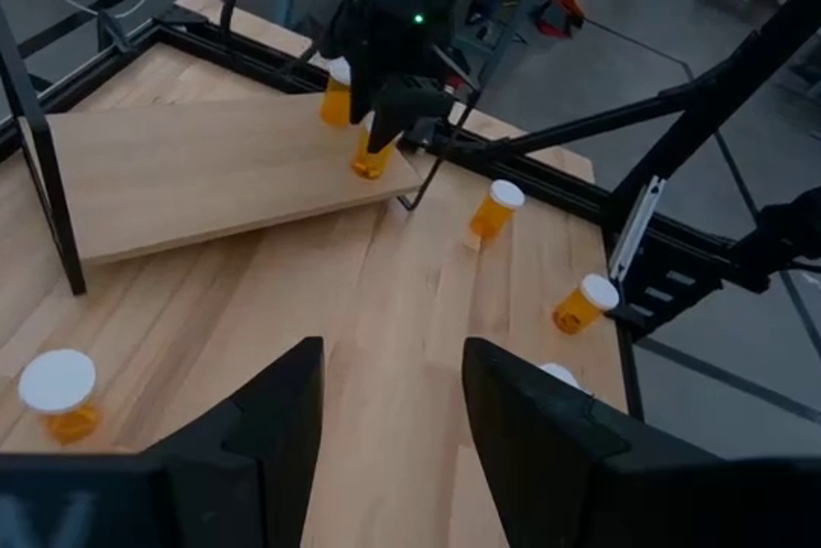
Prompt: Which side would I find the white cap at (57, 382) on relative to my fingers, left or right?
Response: Left.

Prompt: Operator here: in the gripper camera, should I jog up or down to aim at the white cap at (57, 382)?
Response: Down.

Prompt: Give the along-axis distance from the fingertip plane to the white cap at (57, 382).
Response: 18.3 centimetres.

